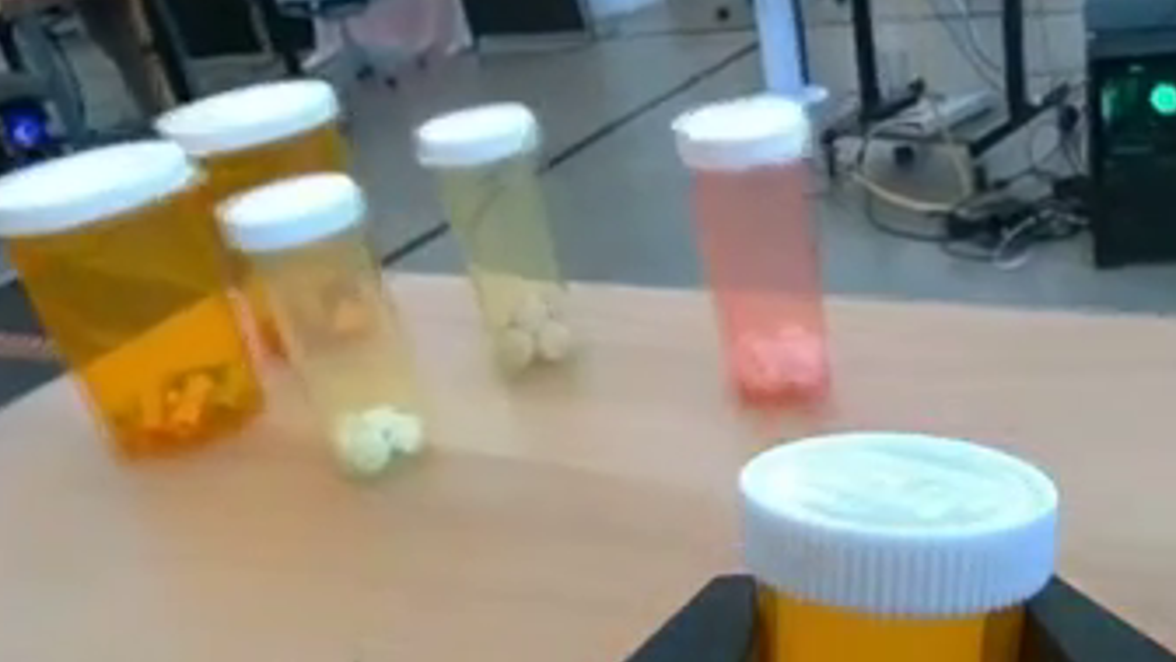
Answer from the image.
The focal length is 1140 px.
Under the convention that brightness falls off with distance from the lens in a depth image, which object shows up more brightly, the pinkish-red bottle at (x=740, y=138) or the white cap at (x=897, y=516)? The white cap.
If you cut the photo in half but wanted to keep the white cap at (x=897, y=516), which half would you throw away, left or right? Left.
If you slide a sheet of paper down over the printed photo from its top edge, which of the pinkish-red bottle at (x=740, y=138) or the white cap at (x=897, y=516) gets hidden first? The pinkish-red bottle.
